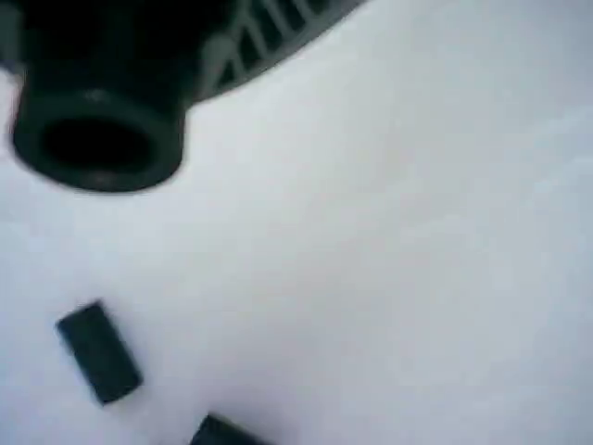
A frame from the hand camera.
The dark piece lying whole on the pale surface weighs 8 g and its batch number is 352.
(1) Taking pixel (124, 166) as the closer one, how much farther is pixel (69, 310)? Round it.
Solution: Pixel (69, 310) is farther by 21 cm.
(2) Pixel (171, 376) — depth? Round it.
Solution: Approximately 29 cm.
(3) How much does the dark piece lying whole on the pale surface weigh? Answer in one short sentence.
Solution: It weighs 8 g.
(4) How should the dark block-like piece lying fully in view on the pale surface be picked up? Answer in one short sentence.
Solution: Grip it gently across its two long sides and lift it straight up.
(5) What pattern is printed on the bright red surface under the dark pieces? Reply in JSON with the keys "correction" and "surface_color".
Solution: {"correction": "The surface is not red; it is pale and looks plain, with no printed pattern to be seen.", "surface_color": "whitish"}
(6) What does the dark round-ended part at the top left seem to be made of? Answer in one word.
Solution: Plastic
